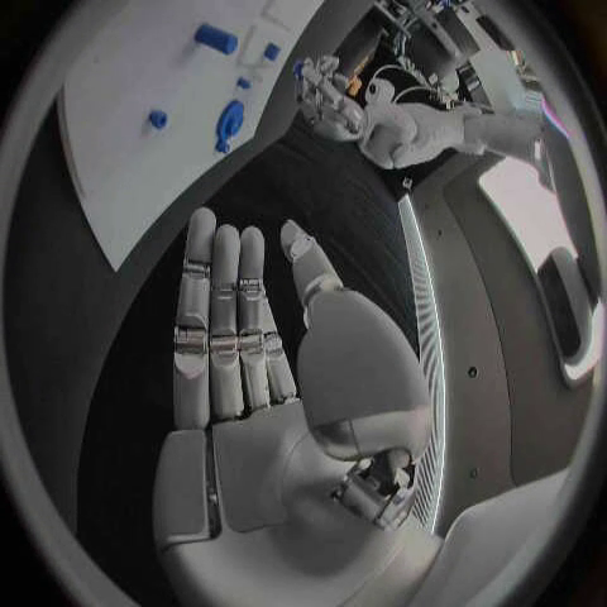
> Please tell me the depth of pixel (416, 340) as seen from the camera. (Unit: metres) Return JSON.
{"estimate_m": 1.365}
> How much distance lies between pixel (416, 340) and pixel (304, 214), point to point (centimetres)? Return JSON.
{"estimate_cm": 136.6}
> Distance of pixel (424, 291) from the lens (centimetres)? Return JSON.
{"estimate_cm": 157.3}
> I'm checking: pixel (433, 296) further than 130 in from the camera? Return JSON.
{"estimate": false}
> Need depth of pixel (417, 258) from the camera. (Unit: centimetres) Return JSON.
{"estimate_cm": 182.4}
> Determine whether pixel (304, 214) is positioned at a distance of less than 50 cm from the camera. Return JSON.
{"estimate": false}
